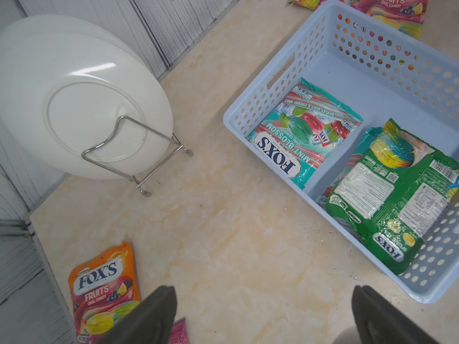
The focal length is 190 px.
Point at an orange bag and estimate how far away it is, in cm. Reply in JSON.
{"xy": [103, 280], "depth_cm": 33.7}
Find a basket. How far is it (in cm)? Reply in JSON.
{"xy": [378, 69], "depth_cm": 31.8}
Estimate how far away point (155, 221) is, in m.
0.366
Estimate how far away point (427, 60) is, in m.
0.259
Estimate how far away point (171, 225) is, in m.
0.358
